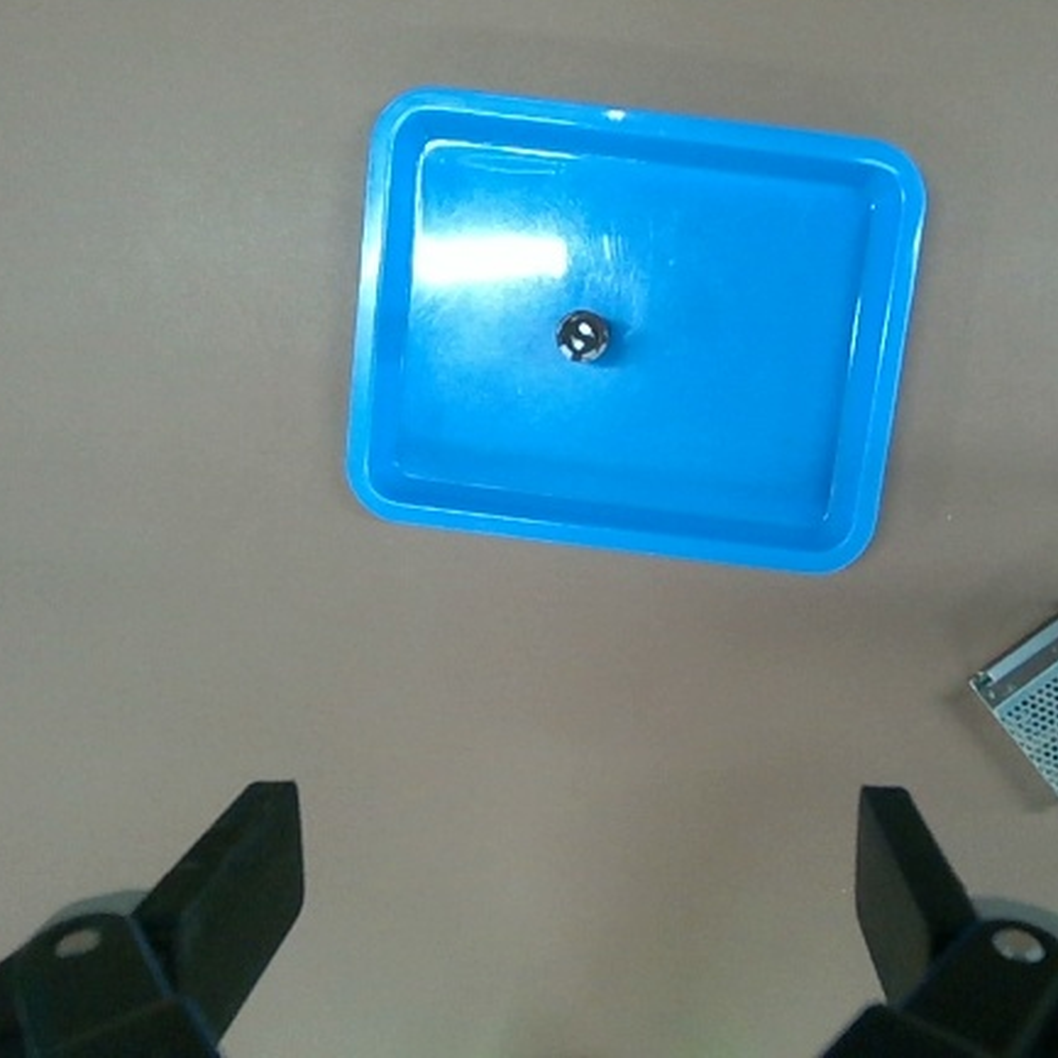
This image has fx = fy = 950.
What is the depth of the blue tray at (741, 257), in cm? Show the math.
True size ≈ 33.3 cm
Edge pixels: (359, 297), (900, 363)
Size in pixels = √((900 − 359)² + (363 − 297)²) = 545 px
Distance = focal length × true size / size in pixels = 950 × 33.3 / 545 = 58.0 cm
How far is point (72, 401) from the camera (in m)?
0.614
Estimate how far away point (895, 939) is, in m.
0.127
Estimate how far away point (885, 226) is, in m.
0.571
